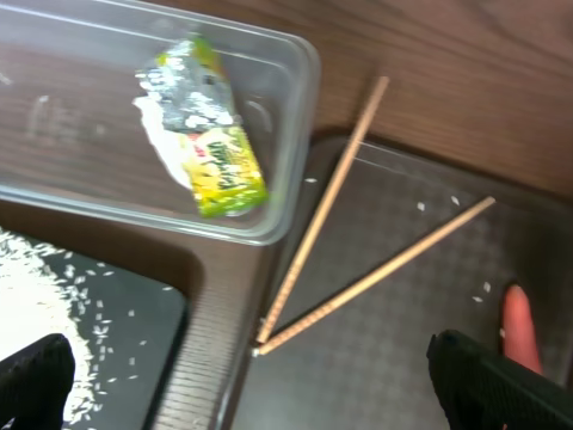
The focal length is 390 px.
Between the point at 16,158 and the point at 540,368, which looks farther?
the point at 540,368

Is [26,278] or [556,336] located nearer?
[26,278]

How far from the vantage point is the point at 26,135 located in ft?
1.007

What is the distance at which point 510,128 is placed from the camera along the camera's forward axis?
362mm

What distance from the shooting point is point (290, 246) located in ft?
1.077

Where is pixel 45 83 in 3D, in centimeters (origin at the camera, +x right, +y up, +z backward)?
(-20.3, 11.2, -30.9)

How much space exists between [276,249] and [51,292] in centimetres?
19.0

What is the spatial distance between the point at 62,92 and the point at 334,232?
258 millimetres

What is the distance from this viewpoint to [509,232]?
35.6cm

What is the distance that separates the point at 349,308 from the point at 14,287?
0.280 m

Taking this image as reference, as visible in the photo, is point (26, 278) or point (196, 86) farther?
point (26, 278)

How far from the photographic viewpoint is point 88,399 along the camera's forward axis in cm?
30.8

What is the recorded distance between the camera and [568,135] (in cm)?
36.9

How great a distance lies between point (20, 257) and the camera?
0.302 meters

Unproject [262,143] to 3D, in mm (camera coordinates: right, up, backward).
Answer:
(-21, 60, -329)

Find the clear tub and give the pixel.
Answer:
[10,131]

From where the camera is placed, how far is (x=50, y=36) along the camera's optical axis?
0.292m

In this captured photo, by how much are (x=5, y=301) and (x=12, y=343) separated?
0.035m
